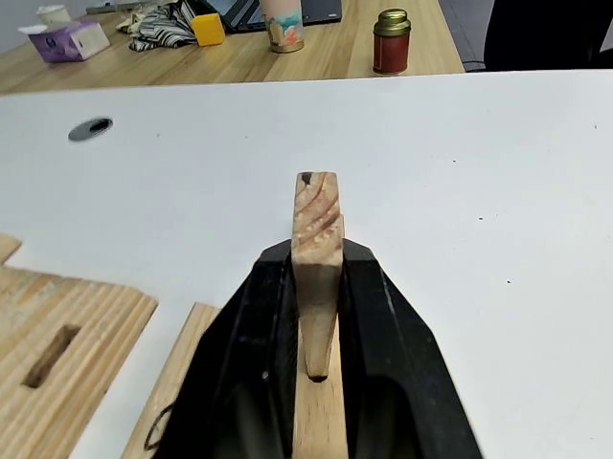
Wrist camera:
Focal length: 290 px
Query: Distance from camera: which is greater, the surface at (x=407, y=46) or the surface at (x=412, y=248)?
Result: The surface at (x=407, y=46).
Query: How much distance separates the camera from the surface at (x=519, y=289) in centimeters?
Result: ~18.3 centimeters.
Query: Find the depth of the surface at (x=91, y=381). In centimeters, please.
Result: ~16.7 centimeters.
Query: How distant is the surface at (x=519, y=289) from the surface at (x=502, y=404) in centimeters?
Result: ~7.2 centimeters.
